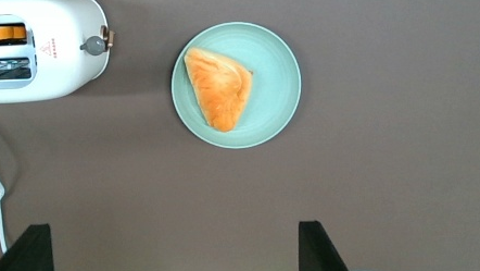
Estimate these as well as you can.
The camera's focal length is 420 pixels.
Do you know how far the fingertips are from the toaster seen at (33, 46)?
About 40.7 centimeters from the toaster seen at (33, 46).
